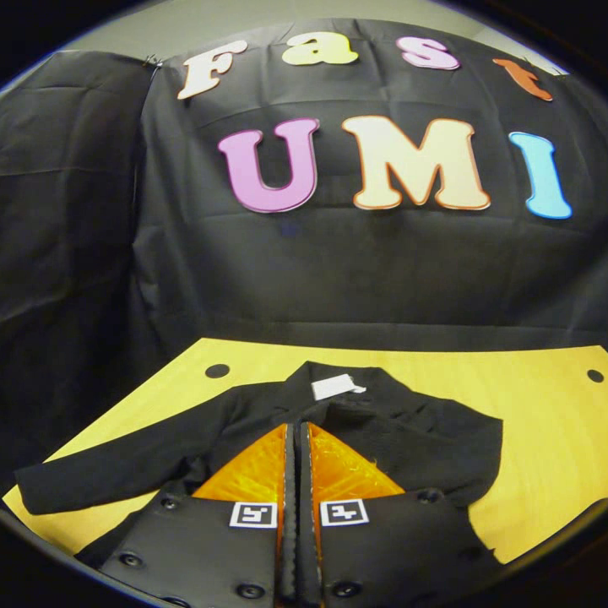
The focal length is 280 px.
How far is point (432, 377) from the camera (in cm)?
45.5
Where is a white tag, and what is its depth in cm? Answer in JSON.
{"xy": [334, 385], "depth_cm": 46.8}
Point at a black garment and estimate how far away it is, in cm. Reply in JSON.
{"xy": [428, 440], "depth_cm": 29.7}
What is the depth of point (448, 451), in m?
0.273
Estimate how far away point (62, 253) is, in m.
0.540
